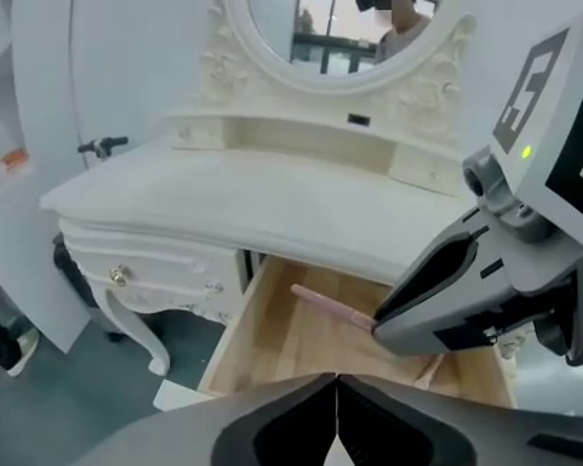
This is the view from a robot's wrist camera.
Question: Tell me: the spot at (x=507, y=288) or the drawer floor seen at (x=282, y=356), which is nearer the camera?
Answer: The spot at (x=507, y=288)

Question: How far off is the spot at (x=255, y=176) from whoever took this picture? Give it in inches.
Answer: Approx. 14.9 in

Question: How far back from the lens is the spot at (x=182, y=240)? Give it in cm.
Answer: Approx. 26.5 cm

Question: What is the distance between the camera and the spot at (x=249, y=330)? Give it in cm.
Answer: Approx. 24.1 cm

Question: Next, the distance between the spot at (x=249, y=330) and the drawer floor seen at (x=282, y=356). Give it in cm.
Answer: Approx. 5.9 cm

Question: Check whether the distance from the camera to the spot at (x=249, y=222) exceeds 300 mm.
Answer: No

